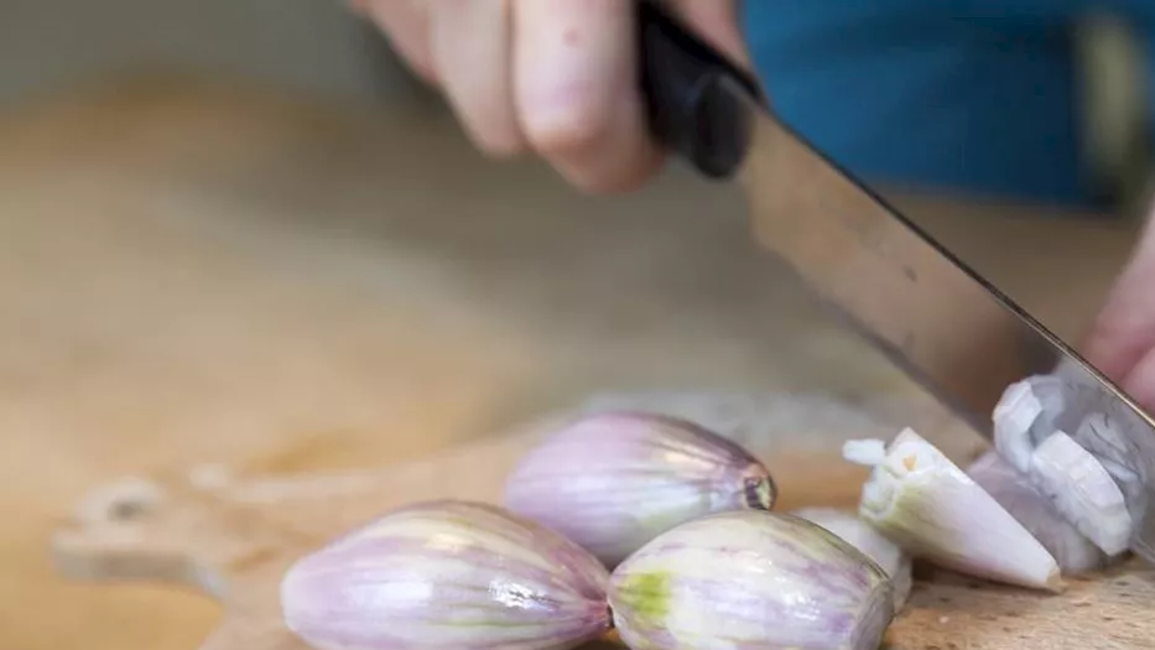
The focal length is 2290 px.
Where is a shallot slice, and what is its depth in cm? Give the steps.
Pixel: (946, 514)
Opposite edges: (843, 446), (1057, 589)
Span in pixels = sqrt((1057 - 843)^2 + (589 - 446)^2) = 257 px
Real span: about 4.2 cm
Distance from the camera = focal length * real span / span in pixels = 2290 * 4.2 / 257 = 37.4 cm
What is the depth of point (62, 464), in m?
0.498
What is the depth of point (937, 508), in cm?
37.2
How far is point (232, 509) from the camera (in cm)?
45.0
